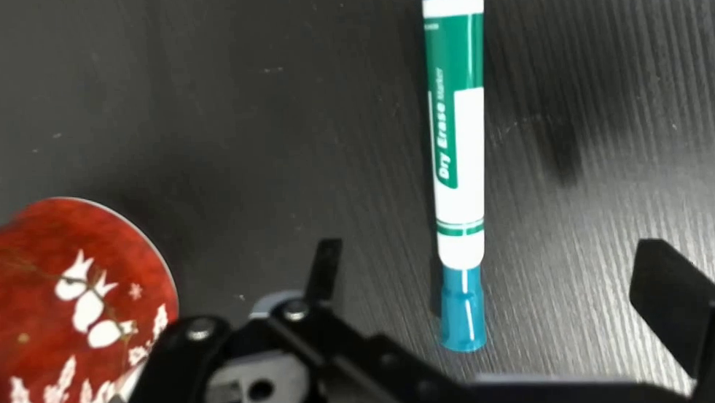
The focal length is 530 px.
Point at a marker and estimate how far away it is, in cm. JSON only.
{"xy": [461, 152], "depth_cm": 18.3}
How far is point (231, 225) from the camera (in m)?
0.23
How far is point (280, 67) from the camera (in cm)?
20.0
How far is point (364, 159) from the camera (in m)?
0.21
